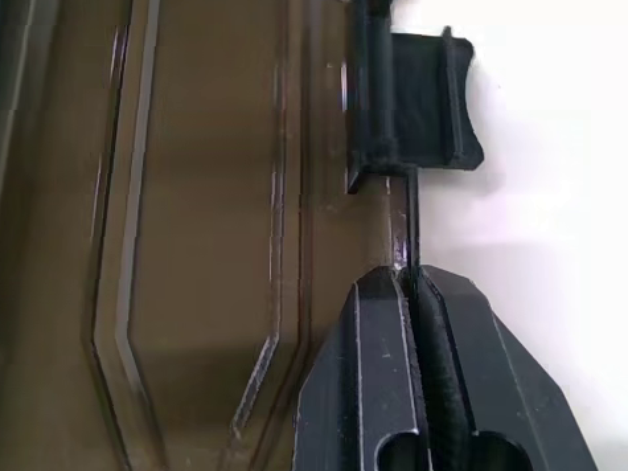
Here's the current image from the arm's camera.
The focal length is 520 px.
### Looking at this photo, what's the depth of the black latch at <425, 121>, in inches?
~4.3 in

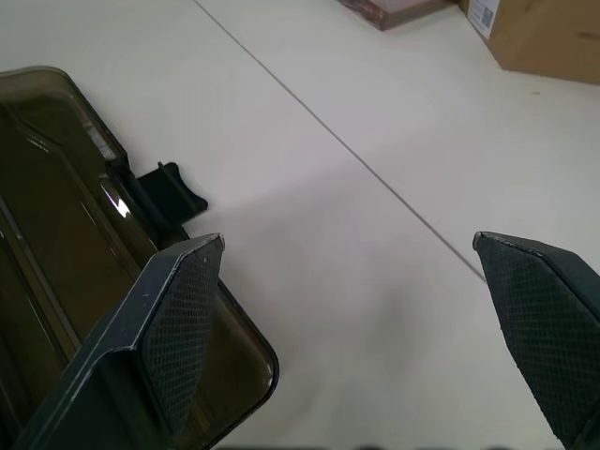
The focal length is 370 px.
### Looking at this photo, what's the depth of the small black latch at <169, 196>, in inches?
~7.0 in

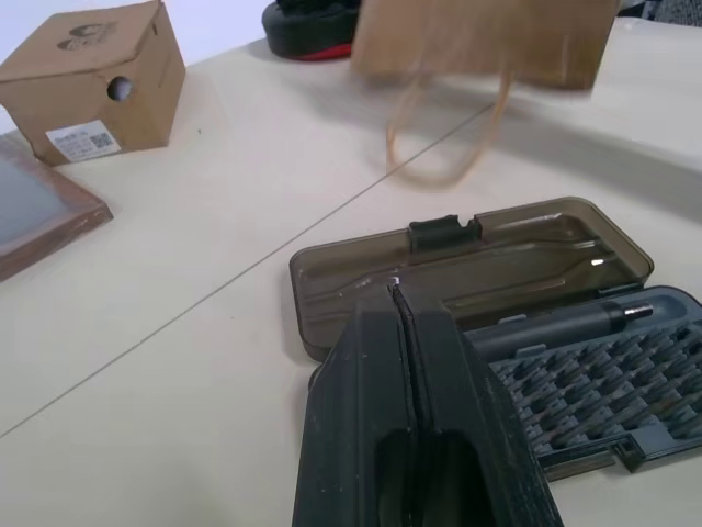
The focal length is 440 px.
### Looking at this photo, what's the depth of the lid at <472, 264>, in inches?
~10.3 in

